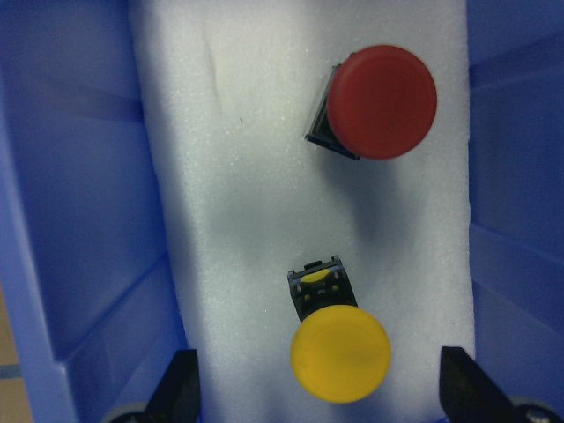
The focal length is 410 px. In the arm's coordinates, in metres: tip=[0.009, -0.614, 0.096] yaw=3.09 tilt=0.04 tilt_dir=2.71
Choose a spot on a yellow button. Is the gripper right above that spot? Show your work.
Yellow button: pixel (341, 352)
Spot straight below the gripper: (316, 359)
Error right in the image: about 0.009 m
Error up in the image: about 0.006 m
Image right, in the arm's axes = (cos(yaw), sin(yaw)) = (cos(3.09), sin(3.09)) = (-0.999, 0.052)
Image up, in the arm's axes = (-sin(yaw), cos(yaw)) = (-0.052, -0.999)
Move = error right * image right + error up * image up = 0.009 * (-0.999, 0.052) + 0.006 * (-0.052, -0.999) = (-0.009, -0.006) m
New position = tip + move = (0.009, -0.614) + (-0.009, -0.006) = (0.000, -0.620) m
Distance to move = sqrt((-0.009)^2 + (-0.006)^2) = 0.011 m
Lined up (within 0.02 m)? 0.011 < 0.02, so yes
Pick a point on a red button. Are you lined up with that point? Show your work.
Red button: pixel (384, 101)
Spot straight below the gripper: (316, 359)
Error right in the image: about 0.023 m
Error up in the image: about 0.096 m
Image right, in the arm's axes = (cos(yaw), sin(yaw)) = (cos(3.09), sin(3.09)) = (-0.999, 0.052)
Image up, in the arm's axes = (-sin(yaw), cos(yaw)) = (-0.052, -0.999)
Move = error right * image right + error up * image up = 0.023 * (-0.999, 0.052) + 0.096 * (-0.052, -0.999) = (-0.028, -0.095) m
New position = tip + move = (0.009, -0.614) + (-0.028, -0.095) = (-0.019, -0.709) m
Distance to move = sqrt((-0.028)^2 + (-0.095)^2) = 0.099 m
Lined up (within 0.02 m)? 0.099 >= 0.02, so no
